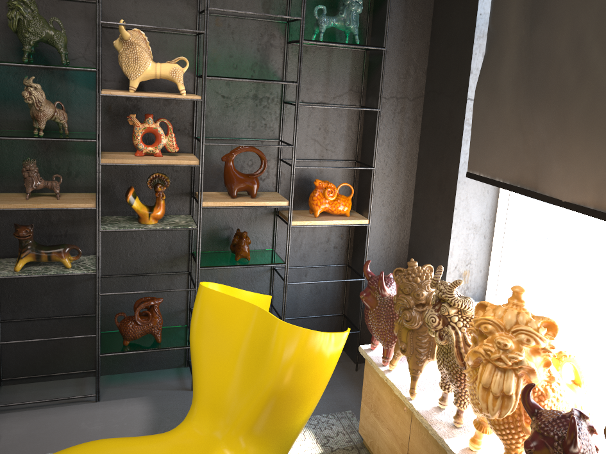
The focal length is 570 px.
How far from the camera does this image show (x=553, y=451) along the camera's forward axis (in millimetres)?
1511

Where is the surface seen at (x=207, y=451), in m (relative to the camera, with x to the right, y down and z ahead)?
(-0.35, 0.82, 2.15)

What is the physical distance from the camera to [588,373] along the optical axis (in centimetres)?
254

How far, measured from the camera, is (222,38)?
304cm

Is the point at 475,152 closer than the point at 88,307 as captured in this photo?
Yes

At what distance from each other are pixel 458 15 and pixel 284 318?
6.37ft

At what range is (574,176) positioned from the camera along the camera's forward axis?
7.35 feet

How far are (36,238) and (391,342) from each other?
1912 millimetres

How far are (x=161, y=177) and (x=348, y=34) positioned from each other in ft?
4.34

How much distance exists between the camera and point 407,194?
3456 millimetres

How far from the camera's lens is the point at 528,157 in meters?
2.52

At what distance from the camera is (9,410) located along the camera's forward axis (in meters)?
2.97

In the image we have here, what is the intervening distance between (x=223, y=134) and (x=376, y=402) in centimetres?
163

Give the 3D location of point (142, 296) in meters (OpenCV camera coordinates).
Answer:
(-0.91, 0.39, 3.29)

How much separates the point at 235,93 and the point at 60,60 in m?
0.90

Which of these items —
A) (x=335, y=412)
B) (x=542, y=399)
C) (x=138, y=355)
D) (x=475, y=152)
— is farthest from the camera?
(x=138, y=355)

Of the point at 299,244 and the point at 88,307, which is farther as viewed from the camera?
the point at 299,244

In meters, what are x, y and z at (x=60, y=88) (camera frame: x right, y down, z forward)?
(-1.23, -0.70, 2.86)

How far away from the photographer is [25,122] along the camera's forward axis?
2.85m

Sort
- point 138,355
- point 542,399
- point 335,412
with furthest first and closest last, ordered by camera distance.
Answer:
point 138,355 → point 335,412 → point 542,399

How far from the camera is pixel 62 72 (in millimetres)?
2840

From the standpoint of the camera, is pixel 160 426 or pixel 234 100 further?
pixel 234 100

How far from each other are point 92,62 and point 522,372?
245cm
